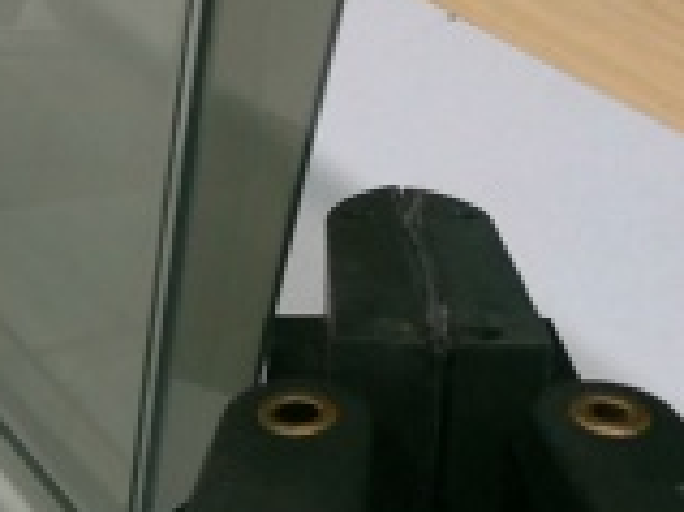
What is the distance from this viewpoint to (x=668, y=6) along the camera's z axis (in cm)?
33.4

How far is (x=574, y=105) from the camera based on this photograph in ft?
0.85

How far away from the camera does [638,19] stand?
1.078 ft

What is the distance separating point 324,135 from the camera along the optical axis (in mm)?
250

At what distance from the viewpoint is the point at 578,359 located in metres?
0.20

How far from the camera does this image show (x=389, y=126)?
0.25 metres

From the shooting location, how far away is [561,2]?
334 millimetres

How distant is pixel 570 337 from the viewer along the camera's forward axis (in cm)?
20.7
